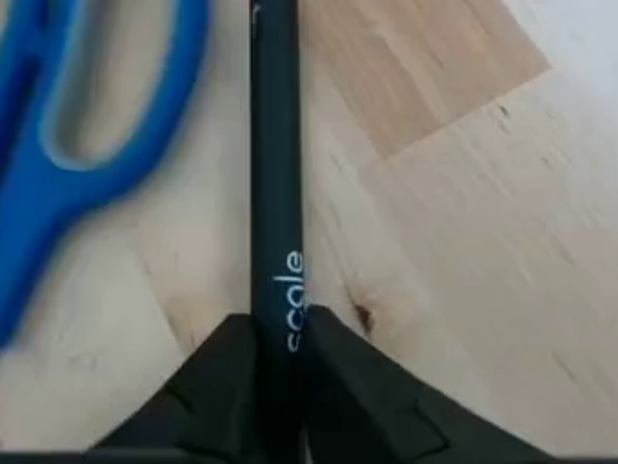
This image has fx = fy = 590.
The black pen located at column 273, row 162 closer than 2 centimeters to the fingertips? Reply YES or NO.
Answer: NO
